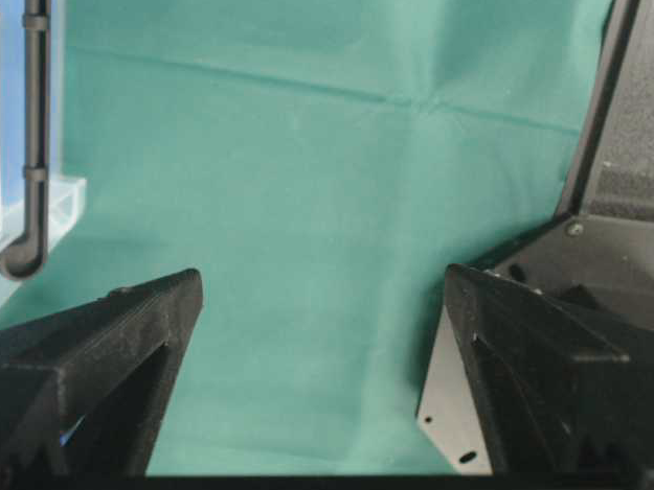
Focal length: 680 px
Which is the more faraway one, the point at (298, 212) or the point at (524, 467)? Use a full sentence.
Answer:
In terms of distance to the camera, between the point at (298, 212) and the point at (524, 467) the larger belongs to the point at (298, 212).
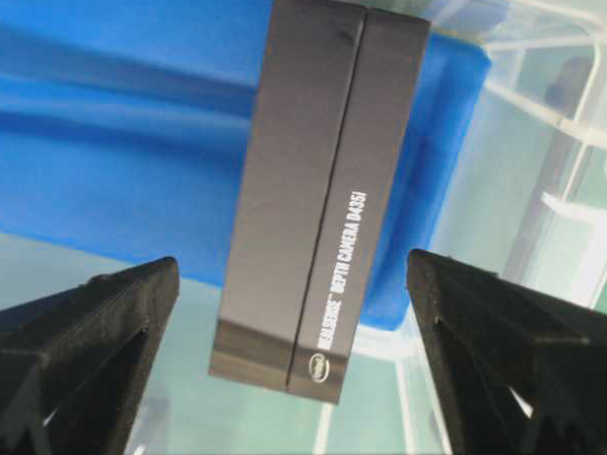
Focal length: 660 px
Which is the more faraway one, the point at (204, 268) or the point at (319, 232)? Use a full sentence.
Answer:
In terms of distance to the camera, between the point at (204, 268) and the point at (319, 232) the larger belongs to the point at (204, 268).
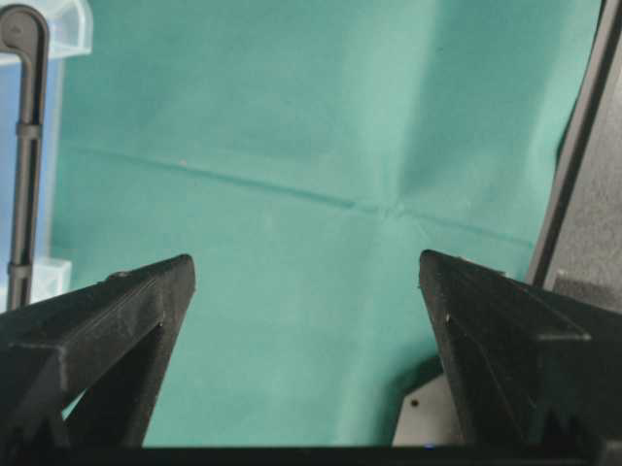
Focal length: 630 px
Which is the more faraway one, the point at (133, 406) or the point at (249, 175)? Use a full sentence.
Answer:
In terms of distance to the camera, between the point at (133, 406) and the point at (249, 175) the larger belongs to the point at (249, 175).
